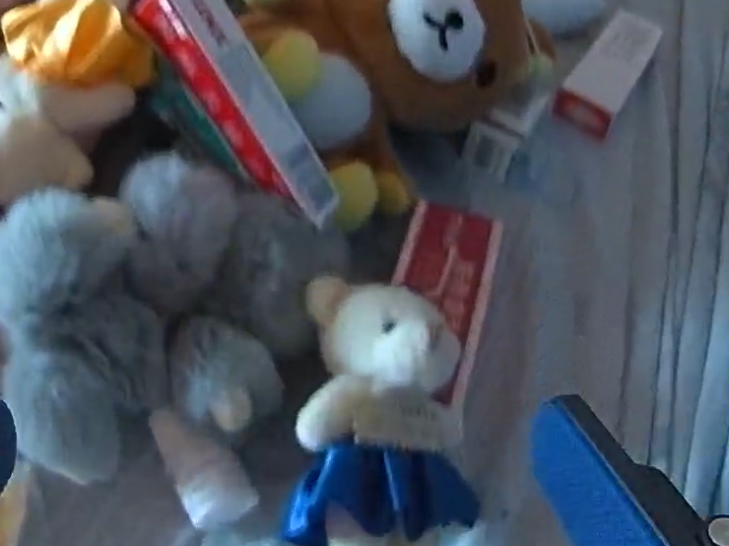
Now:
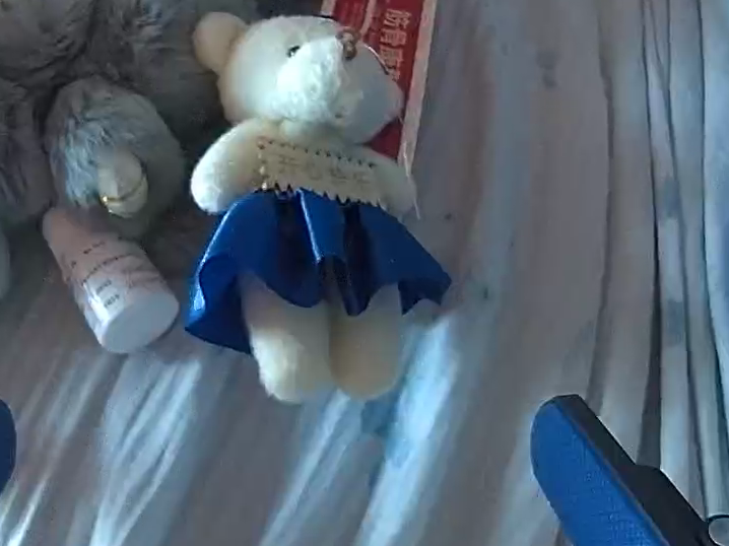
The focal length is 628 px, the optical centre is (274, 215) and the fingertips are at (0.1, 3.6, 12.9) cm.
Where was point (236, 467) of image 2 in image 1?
out of view
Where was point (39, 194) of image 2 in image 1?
[155, 397]
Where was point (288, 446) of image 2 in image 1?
out of view
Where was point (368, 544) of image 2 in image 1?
out of view
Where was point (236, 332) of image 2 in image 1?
[318, 543]
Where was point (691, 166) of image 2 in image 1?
[686, 415]
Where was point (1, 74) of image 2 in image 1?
[137, 297]
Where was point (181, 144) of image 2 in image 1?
[282, 377]
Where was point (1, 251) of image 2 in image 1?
[116, 437]
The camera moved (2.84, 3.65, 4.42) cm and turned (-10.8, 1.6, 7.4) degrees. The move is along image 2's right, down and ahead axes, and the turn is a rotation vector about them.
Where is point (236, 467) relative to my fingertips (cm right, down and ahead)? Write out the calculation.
Same point in image 1: out of view, so can't triangulate
Estimated depth ≈ 17.1 cm
Right of the camera ≈ -1.1 cm
Down from the camera ≈ 7.3 cm
From the fingertips = (right, down, depth) − fingertips = (-1.1, 7.3, 17.1) − (0.1, 3.6, 12.9) = (-1.2, 3.7, 4.2) cm
If I closed now, would that point be between the fingertips? no
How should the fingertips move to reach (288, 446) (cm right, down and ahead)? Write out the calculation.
Same point in image 1: out of view, so can't triangulate
Estimated depth ≈ 17.4 cm
Right of the camera ≈ 0.4 cm
Down from the camera ≈ 6.7 cm
From the fingertips = (right, down, depth) − fingertips = (0.4, 6.7, 17.4) − (0.1, 3.6, 12.9) = (0.3, 3.1, 4.5) cm
If I closed now, would that point be between the fingertips? no
